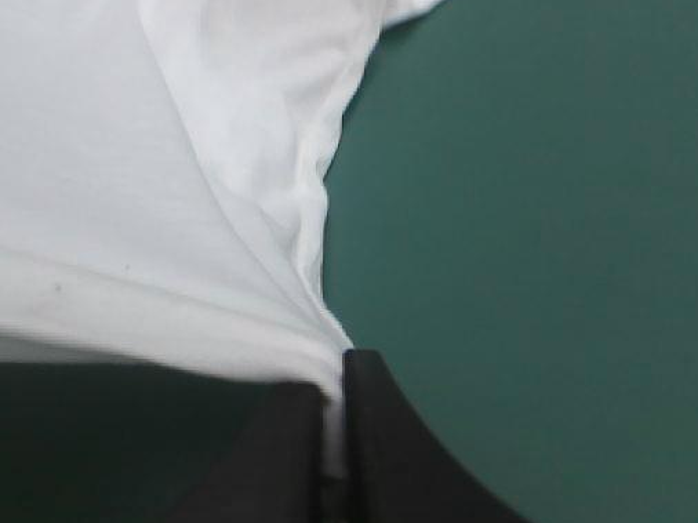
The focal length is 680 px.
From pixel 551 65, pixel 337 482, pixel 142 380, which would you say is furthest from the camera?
pixel 551 65

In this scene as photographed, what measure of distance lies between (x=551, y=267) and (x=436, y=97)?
8.1 centimetres

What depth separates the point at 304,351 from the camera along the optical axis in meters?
0.116

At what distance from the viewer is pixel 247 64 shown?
25.7 cm

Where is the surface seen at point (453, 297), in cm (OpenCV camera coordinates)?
(3.6, 1.2, 24.0)

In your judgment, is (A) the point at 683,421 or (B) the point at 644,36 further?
(B) the point at 644,36

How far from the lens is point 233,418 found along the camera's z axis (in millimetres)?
218

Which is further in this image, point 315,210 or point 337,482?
point 315,210

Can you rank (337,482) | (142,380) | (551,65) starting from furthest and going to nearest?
(551,65) → (142,380) → (337,482)

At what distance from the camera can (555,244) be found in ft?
0.815

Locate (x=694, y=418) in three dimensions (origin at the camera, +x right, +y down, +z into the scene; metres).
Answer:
(0.109, 0.049, 0.226)

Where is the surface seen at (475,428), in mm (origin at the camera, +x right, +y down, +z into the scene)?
(40, 53, 223)

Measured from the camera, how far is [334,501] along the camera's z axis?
116 millimetres

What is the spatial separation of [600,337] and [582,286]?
1.8 centimetres

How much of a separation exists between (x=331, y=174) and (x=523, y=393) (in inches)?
4.05

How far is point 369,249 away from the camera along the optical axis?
246 millimetres

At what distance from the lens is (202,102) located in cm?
24.5

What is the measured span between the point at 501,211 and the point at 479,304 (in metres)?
0.038

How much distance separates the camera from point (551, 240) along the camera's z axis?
0.818ft

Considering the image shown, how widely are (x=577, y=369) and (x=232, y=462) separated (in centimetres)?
17.2

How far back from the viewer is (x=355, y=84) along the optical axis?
268 millimetres

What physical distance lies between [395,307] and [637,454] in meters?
0.087
